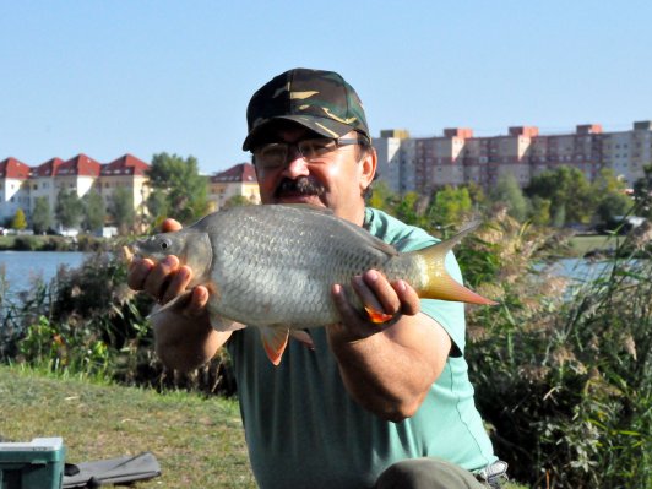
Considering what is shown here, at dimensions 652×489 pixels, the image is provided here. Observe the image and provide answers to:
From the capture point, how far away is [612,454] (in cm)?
586

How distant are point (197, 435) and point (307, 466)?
3.18m

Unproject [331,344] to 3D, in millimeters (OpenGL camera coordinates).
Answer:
(13, -239, -2569)

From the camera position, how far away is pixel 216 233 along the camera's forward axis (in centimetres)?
238

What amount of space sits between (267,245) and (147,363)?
241 inches

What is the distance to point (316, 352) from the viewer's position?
119 inches

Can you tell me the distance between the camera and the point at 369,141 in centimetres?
328

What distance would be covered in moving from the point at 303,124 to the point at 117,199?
74.1 m

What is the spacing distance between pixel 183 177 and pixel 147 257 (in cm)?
6261

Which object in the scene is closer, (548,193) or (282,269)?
(282,269)

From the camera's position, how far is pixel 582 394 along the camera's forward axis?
592 cm

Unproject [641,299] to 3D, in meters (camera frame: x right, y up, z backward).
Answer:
(1.72, -0.30, -5.91)

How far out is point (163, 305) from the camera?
7.94ft

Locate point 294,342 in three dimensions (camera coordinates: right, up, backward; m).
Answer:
(-0.09, -0.28, -3.06)

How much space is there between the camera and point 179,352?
306 cm

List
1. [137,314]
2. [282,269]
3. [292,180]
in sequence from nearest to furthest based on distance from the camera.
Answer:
[282,269] < [292,180] < [137,314]

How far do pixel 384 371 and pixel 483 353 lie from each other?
3.89m

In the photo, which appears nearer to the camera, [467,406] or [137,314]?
[467,406]

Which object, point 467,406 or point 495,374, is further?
point 495,374

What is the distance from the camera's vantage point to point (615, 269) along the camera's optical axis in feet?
19.9

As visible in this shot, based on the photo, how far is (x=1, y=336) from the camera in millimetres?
9341

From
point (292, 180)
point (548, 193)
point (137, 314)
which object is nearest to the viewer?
point (292, 180)

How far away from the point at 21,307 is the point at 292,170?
6.85m
